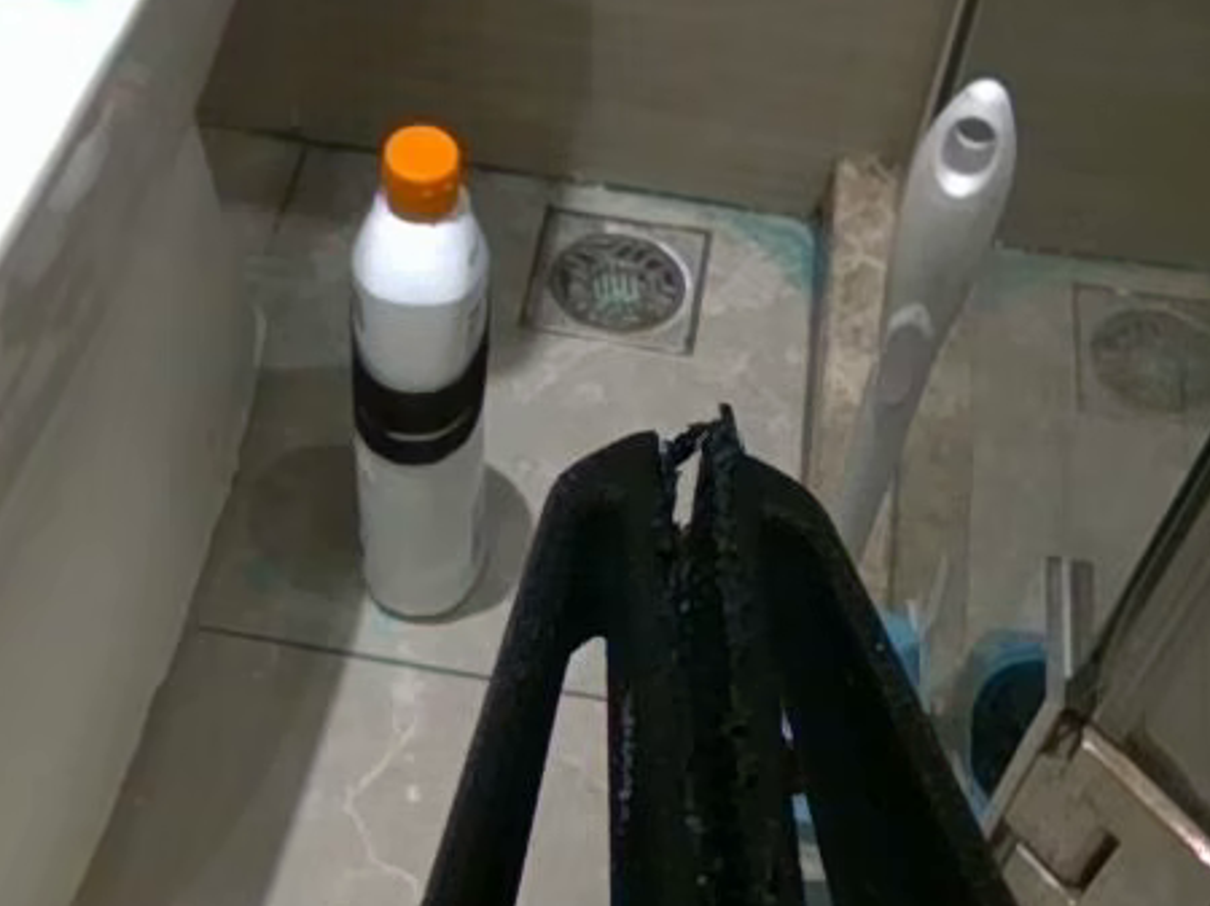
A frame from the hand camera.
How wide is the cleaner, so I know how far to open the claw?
60 millimetres
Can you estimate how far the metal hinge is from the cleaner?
360 millimetres
